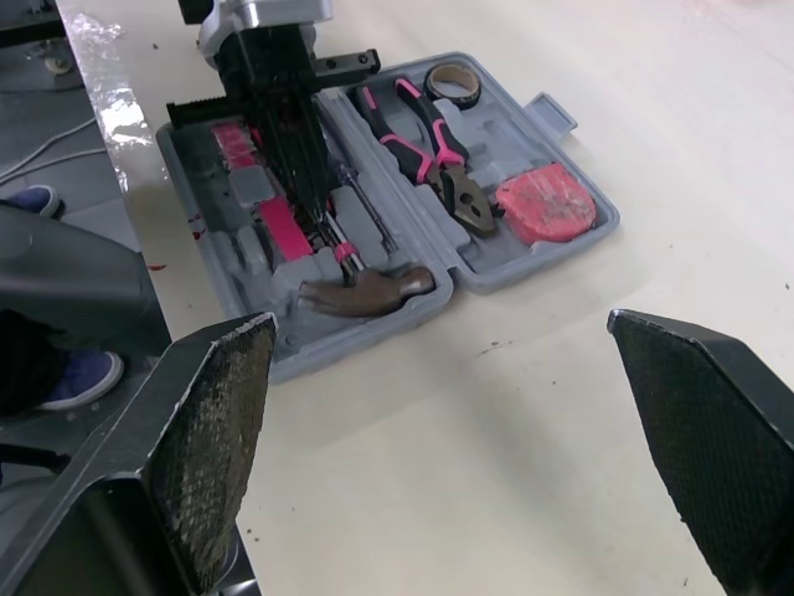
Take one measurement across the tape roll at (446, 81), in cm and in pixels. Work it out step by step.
Actual size ≈ 4.3 cm
Opposite edges: (426, 74), (480, 93)
Apparent size = √((480 - 426)² + (93 - 74)²) = 57 px
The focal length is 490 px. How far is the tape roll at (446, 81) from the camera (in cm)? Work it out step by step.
Depth = focal length · actual size / apparent size = 490 · 4.3 / 57 = 37.0 cm
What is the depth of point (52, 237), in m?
0.40
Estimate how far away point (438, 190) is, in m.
0.31
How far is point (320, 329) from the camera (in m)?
0.26
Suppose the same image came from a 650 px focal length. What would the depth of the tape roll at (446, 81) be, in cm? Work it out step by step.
Depth = focal length · actual size / apparent size = 650 · 4.3 / 57 = 49.0 cm
